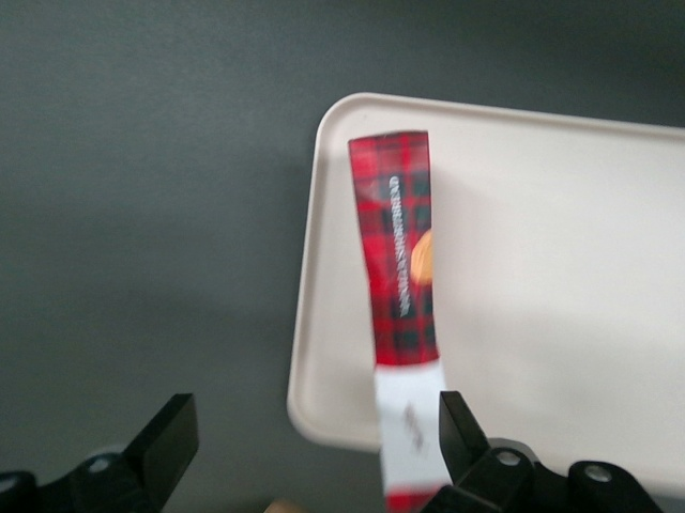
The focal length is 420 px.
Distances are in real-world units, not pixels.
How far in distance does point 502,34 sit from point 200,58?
0.716 feet

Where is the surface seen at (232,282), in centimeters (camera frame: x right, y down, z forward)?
(-8.8, 1.6, 32.4)

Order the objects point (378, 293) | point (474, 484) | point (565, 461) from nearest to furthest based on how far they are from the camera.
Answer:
point (474, 484) → point (378, 293) → point (565, 461)

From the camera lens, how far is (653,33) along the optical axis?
0.29 meters

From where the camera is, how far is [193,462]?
1.130ft

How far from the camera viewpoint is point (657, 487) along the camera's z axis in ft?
1.09

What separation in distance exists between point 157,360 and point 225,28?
260 millimetres

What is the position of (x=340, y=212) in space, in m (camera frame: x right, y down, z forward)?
(-0.003, -0.038, 0.312)

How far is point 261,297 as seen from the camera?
324mm

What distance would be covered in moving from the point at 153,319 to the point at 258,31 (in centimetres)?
23.3

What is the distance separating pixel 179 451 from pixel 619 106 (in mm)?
344

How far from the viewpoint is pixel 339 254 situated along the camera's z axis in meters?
0.32

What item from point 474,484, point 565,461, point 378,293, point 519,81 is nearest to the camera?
point 474,484

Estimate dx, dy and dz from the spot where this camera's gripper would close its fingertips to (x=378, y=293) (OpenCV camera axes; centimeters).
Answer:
(2.9, -3.7, 4.7)

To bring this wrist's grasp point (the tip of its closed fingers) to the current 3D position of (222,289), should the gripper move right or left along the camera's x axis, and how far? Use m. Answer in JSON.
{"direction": "left", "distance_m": 0.084}

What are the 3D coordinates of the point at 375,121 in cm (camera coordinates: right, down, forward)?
(2.2, -10.3, 30.4)

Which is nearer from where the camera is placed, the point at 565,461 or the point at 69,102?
the point at 69,102

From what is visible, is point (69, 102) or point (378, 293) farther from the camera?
point (69, 102)

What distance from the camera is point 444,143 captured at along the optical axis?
0.997 feet

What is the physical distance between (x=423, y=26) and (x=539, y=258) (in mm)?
189

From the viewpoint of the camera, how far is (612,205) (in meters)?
0.30

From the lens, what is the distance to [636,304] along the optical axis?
1.026 ft

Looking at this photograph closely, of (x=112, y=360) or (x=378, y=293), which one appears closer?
(x=378, y=293)

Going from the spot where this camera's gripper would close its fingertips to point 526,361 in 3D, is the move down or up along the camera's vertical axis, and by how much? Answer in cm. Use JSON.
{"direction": "down", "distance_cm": 2.5}

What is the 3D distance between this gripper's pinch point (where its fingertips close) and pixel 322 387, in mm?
174

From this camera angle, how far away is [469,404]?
328 millimetres

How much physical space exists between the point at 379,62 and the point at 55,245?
286mm
